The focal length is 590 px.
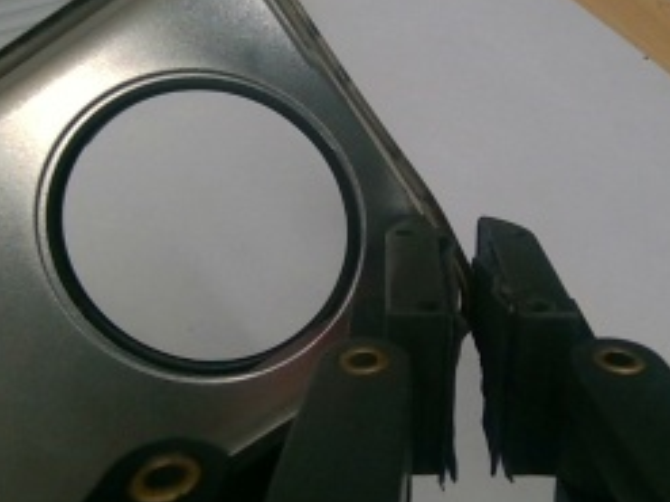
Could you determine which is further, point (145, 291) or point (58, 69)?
point (145, 291)

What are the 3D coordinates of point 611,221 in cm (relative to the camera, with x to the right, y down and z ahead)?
(11.9, -1.3, 24.1)

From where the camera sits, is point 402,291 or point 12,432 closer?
point 402,291

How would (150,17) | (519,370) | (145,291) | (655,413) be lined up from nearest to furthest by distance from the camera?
(655,413)
(519,370)
(150,17)
(145,291)

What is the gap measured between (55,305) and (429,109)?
186 millimetres

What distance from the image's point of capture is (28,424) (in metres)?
0.129

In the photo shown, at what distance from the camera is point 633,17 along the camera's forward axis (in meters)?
0.343

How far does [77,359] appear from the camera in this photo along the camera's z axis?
130 millimetres

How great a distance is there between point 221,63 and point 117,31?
2.1 cm

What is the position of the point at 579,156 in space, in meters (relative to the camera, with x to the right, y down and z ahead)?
(0.112, -0.044, 0.258)

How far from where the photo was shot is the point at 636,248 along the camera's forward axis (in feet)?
0.771

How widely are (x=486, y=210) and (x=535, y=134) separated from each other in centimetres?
5.3

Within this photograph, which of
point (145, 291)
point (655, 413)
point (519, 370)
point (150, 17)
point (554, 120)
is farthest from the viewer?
point (554, 120)

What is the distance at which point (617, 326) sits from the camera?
0.709ft

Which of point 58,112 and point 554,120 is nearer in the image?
point 58,112

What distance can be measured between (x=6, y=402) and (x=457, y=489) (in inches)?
4.98

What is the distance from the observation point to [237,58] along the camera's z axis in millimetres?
120

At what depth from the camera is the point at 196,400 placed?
5.48 inches

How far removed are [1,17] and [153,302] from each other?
0.174 meters

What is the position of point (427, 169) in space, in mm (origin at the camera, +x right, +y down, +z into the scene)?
(40, -35, 247)

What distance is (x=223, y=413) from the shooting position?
0.461 feet

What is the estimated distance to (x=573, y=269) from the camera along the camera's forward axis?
0.227 m

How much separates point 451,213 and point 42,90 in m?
0.157
